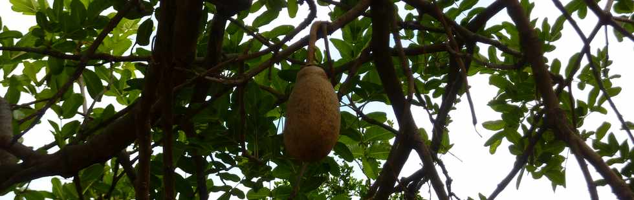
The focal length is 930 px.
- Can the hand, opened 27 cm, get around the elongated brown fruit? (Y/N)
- Y
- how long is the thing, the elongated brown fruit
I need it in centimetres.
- close to 31 cm
